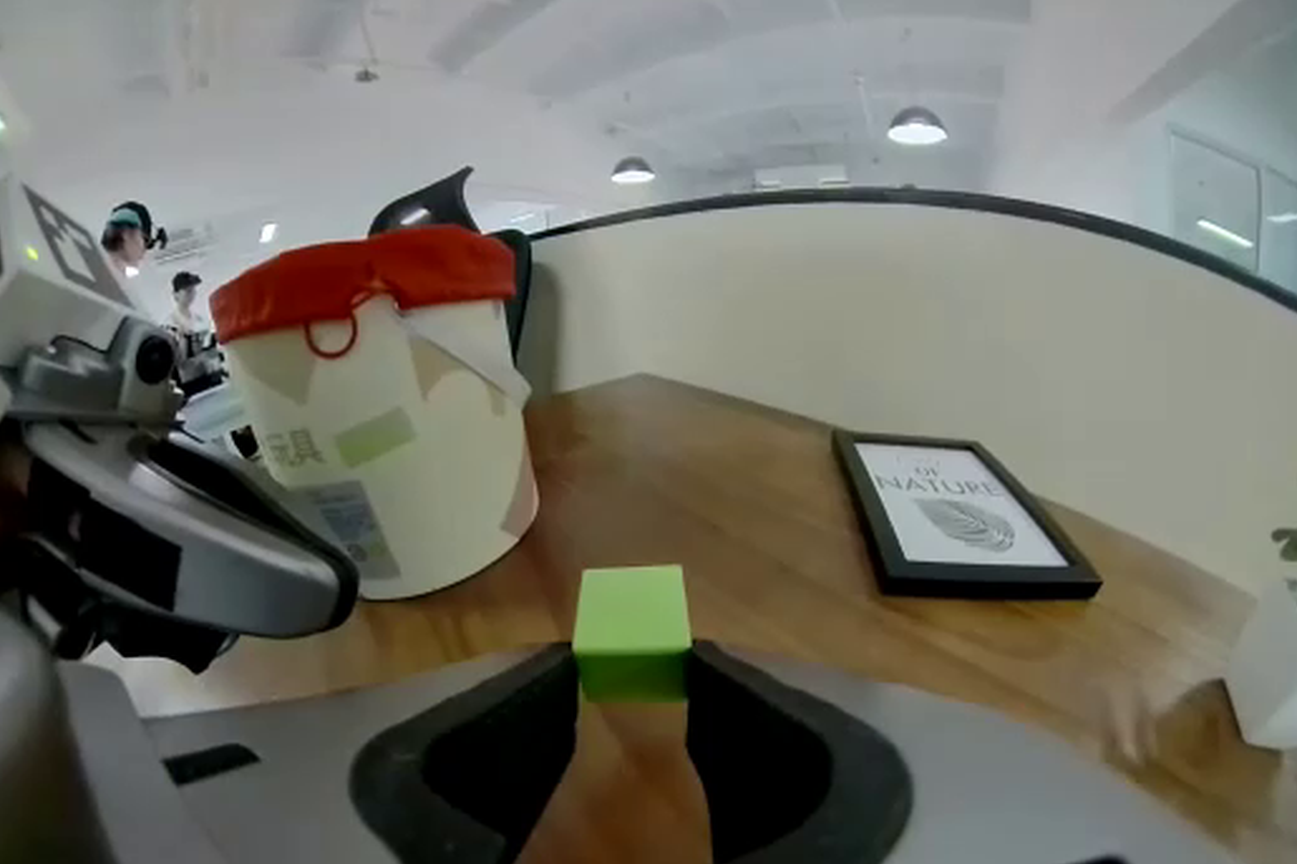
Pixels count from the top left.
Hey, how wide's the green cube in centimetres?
3.3 centimeters
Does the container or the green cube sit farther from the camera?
the container
